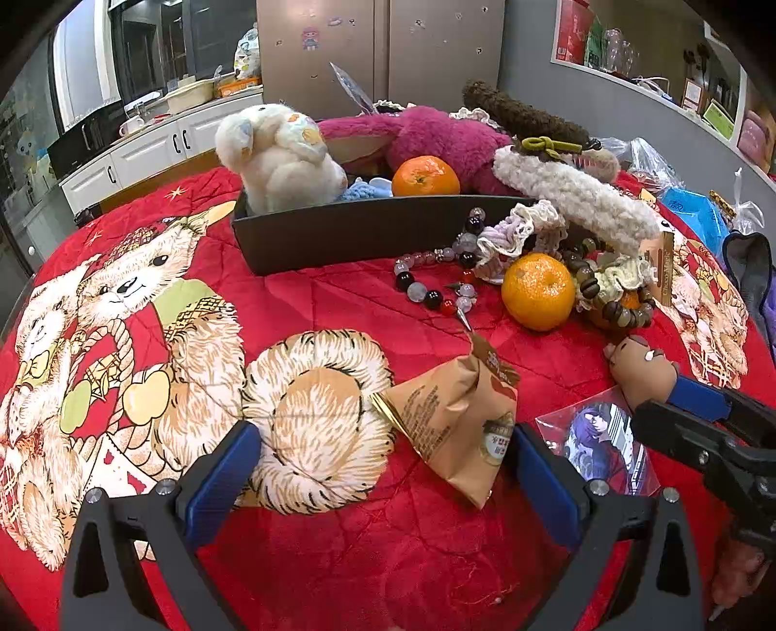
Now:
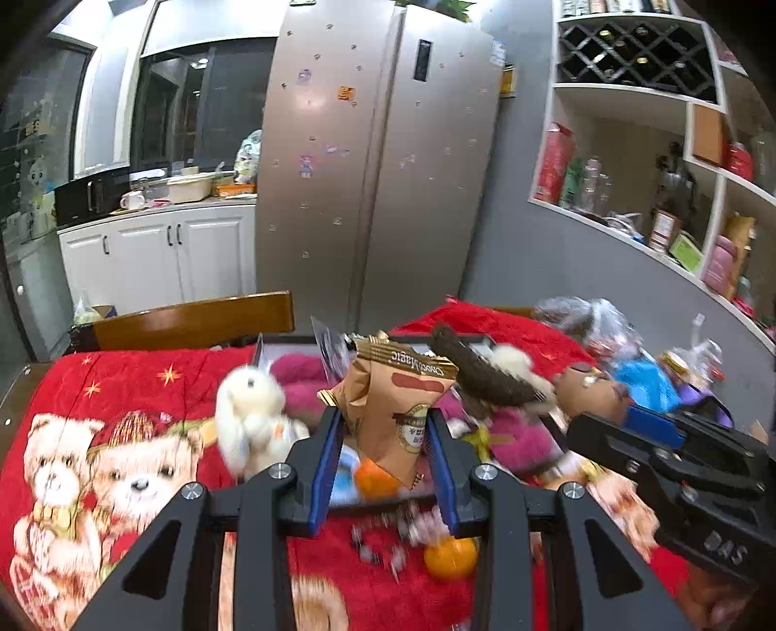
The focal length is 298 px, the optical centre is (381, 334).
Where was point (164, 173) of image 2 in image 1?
[159, 93]
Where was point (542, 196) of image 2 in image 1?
[564, 57]
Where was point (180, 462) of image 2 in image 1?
[177, 246]
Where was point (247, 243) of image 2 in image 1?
hidden
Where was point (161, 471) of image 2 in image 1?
[154, 261]
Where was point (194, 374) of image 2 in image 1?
[204, 183]
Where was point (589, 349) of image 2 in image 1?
[633, 177]
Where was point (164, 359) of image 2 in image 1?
[170, 187]
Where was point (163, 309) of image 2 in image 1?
[173, 166]
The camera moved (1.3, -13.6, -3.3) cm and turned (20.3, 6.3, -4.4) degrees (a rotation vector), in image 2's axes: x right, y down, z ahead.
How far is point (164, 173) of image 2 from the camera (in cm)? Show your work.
Same point in image 1: (159, 93)
Lens distortion: too large to triangulate
Depth ~ 123.8 cm
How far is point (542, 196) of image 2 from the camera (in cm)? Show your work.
Same point in image 1: (564, 57)
Lens distortion: too large to triangulate
Depth ~ 89.0 cm
